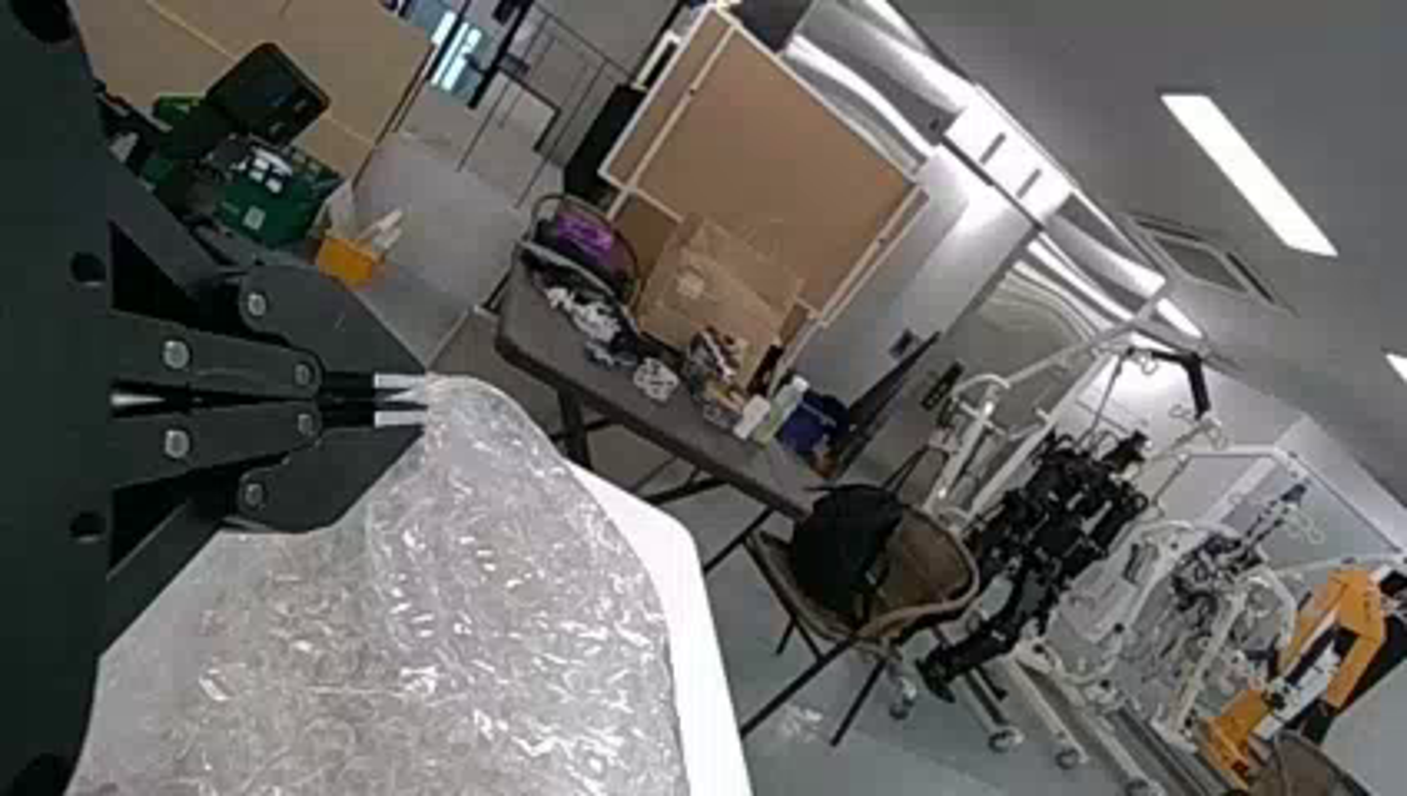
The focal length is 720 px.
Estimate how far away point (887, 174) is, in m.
3.65
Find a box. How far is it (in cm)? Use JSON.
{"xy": [721, 286], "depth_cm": 191.1}
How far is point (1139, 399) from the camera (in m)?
5.67
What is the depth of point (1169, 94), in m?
3.23
